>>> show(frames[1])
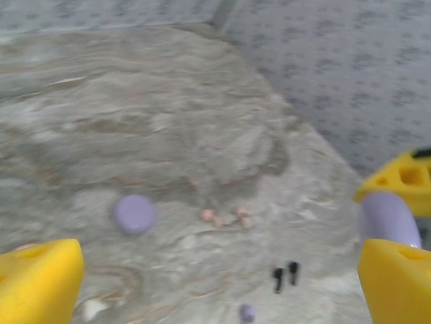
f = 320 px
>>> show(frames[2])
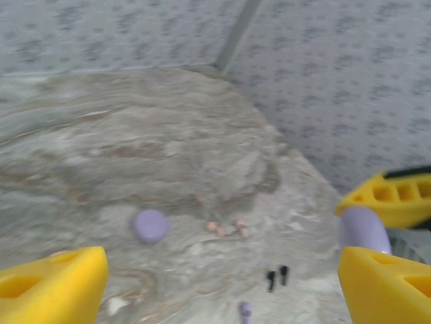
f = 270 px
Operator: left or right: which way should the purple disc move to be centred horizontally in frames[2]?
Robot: right
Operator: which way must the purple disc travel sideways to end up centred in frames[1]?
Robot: right
